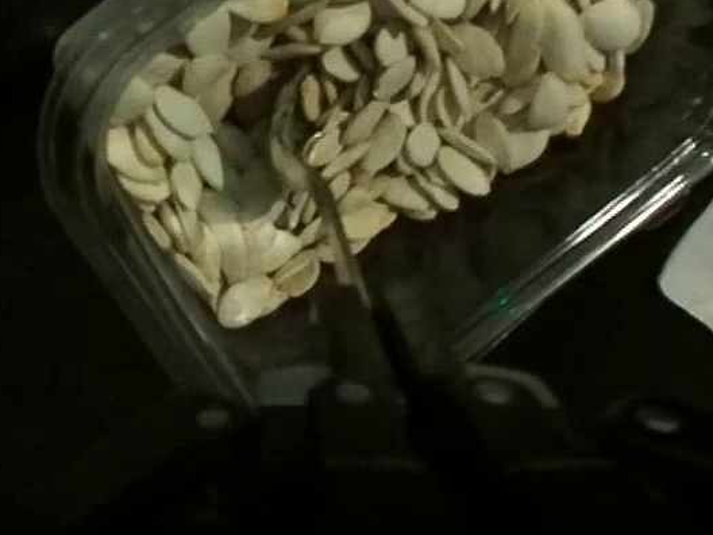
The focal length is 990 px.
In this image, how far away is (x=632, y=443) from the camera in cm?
12.5

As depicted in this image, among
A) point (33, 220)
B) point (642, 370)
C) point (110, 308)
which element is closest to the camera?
point (33, 220)

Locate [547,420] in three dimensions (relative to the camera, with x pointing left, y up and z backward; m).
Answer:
(-0.023, -0.019, -0.130)

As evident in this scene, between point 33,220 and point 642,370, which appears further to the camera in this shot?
point 642,370

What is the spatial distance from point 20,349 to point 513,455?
0.191 meters

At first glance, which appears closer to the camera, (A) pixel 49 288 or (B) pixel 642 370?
(A) pixel 49 288

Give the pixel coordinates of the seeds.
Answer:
[444,70]

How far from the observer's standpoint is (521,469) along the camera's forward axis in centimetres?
11.1

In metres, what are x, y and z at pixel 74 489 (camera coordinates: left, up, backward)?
(0.030, -0.024, -0.104)

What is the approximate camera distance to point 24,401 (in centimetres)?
28.0

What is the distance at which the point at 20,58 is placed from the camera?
0.771 feet

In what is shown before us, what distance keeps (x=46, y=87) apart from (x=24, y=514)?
0.166 metres

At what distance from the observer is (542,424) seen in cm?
12.8

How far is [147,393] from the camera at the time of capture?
30.4 centimetres

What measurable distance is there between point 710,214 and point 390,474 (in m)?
0.343

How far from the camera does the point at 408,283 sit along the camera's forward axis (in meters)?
0.275

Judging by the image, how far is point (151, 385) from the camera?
304 mm

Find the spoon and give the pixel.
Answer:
[345, 242]

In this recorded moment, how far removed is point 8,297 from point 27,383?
0.099ft
